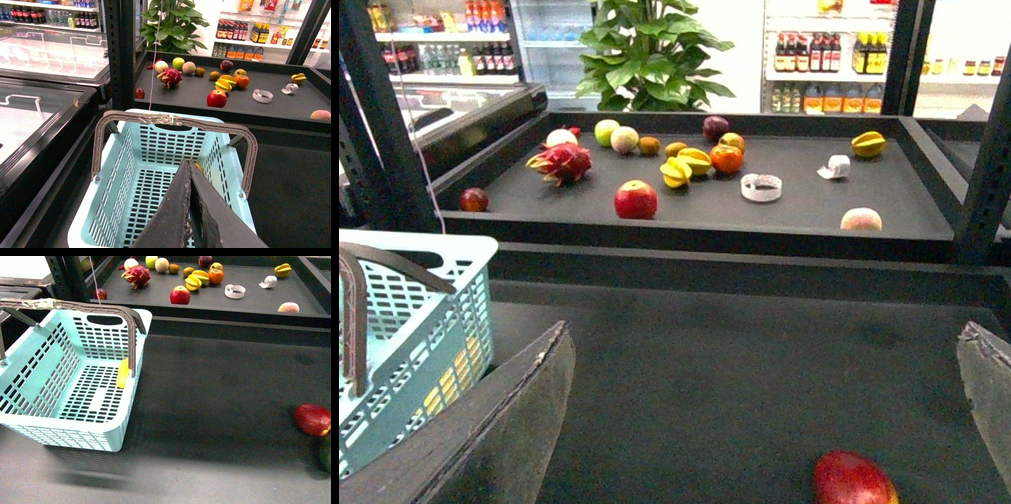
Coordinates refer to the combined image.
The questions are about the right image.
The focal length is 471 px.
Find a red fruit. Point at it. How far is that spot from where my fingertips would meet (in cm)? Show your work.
Where the fingertips would meet: at (752, 332), depth ≈ 10.0 cm
Red fruit: at (853, 482), depth ≈ 46.6 cm
Ahead = object depth − fingertip depth = 46.6 − 10.0 = 36.6 cm
Right of the fingertips ≈ 13.0 cm
Down from the fingertips ≈ 23.3 cm
Straight-line distance = √(ahead² + right² + down²) = √(36.6² + 13.0² + 23.3²) = 45.3 cm
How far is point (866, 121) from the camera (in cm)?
145.5
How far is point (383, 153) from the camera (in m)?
0.816
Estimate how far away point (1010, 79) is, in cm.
64.9
